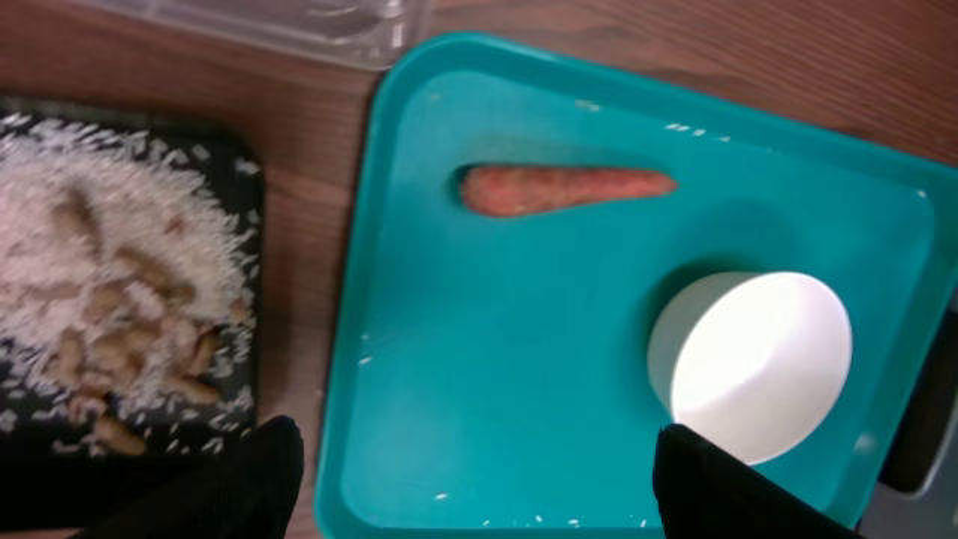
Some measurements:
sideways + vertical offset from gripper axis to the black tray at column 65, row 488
left by 21.3 cm and down by 13.7 cm
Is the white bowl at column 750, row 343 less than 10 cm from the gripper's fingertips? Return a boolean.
false
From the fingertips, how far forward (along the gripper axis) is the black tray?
10.2 cm
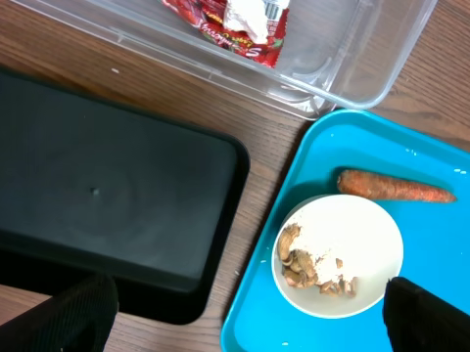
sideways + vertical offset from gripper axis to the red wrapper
left by 3.4 cm and up by 7.5 cm
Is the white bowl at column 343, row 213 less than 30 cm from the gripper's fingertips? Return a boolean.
true
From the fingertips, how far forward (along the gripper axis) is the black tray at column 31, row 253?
18.1 cm
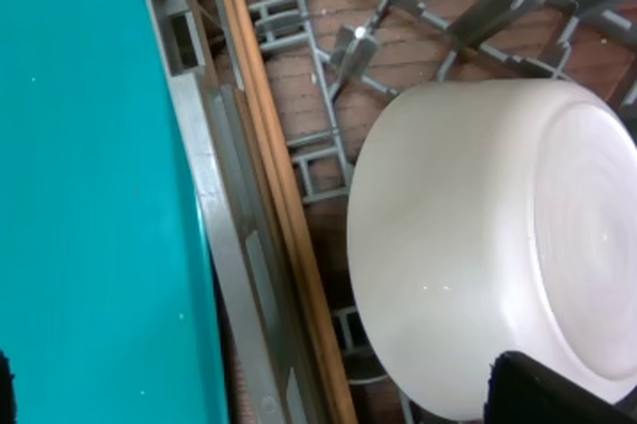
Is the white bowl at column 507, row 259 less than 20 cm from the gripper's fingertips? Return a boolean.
true
